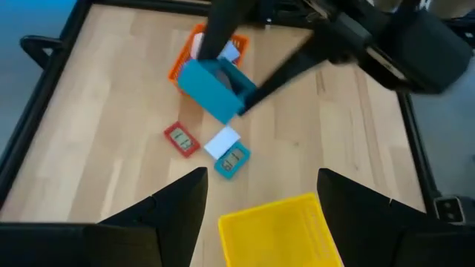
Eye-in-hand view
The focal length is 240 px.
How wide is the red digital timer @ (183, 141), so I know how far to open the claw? About 3.6cm across.
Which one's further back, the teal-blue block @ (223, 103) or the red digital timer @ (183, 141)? That would be the red digital timer.
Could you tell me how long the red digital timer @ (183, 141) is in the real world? Estimated 6.6cm.
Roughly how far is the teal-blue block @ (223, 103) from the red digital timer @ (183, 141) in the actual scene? My estimate is 31.7cm.
